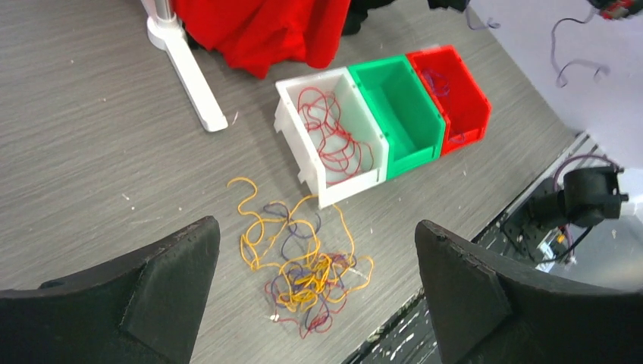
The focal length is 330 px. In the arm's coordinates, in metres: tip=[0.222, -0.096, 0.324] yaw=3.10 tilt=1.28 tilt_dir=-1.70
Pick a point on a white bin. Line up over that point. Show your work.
White bin: at (334, 81)
Going straight down, the gripper lands at: (249, 286)
Offset right in the image ≈ 0.097 m
Offset up in the image ≈ 0.299 m
Image right, in the arm's axes = (cos(yaw), sin(yaw)) = (cos(3.10), sin(3.10)) = (-0.999, 0.042)
Image up, in the arm's axes = (-sin(yaw), cos(yaw)) = (-0.042, -0.999)
Move = offset right × image right + offset up × image up = 0.097 × (-0.999, 0.042) + 0.299 × (-0.042, -0.999) = (-0.109, -0.295) m
Goal = tip + move = (0.222, -0.096) + (-0.109, -0.295) = (0.113, -0.391) m
Length of the move = √((-0.109)² + (-0.295)²) = 0.314 m
Lined up to begin with (within 0.02 m)? 0.314 ≥ 0.02, so no
